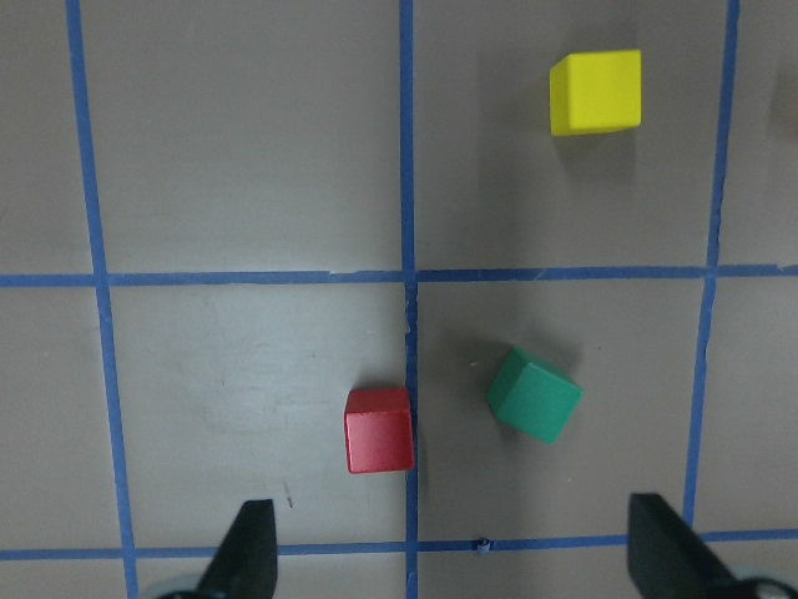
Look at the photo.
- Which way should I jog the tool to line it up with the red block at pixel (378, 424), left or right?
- left
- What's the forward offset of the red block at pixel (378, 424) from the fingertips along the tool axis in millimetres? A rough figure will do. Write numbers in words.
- two hundred fifty-seven millimetres
